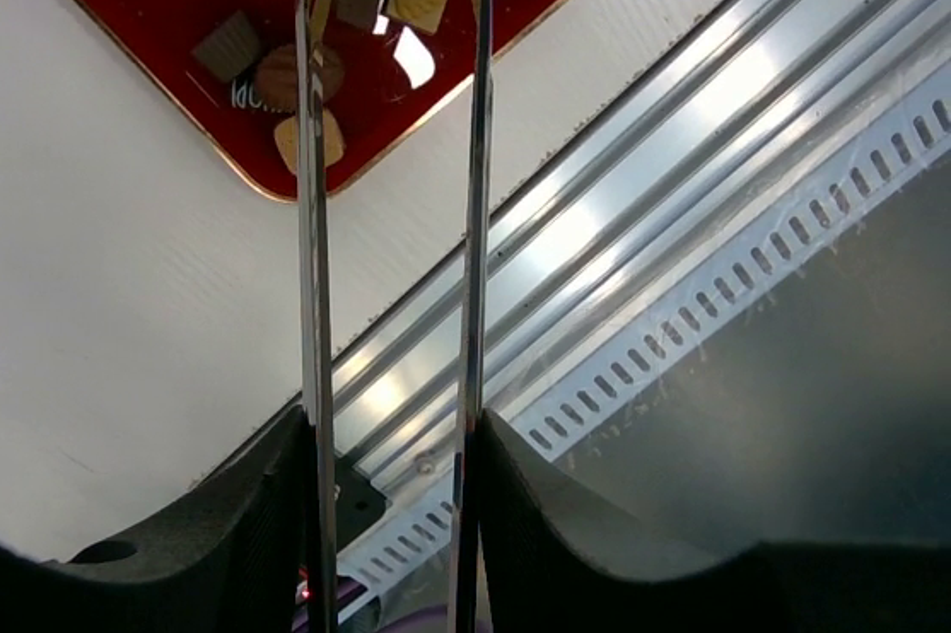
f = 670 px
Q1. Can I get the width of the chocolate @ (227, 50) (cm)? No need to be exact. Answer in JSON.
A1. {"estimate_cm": 2}

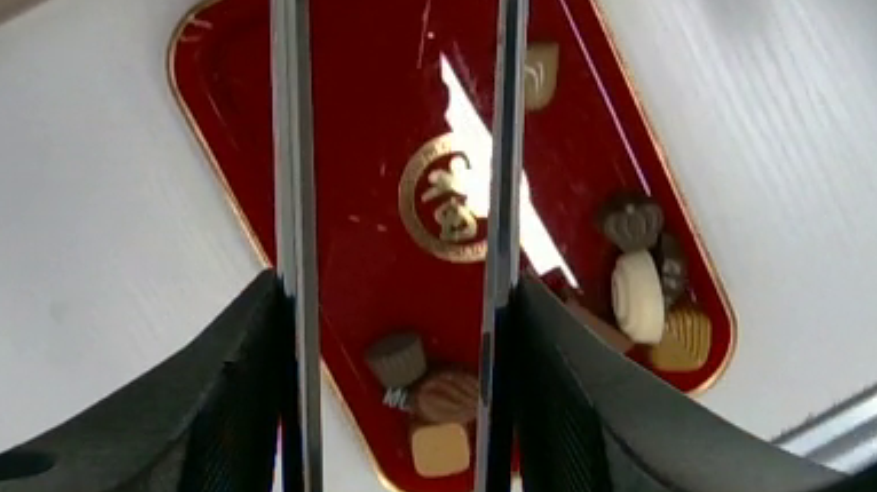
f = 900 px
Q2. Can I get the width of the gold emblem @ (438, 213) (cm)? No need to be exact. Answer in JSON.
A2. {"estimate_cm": 3}

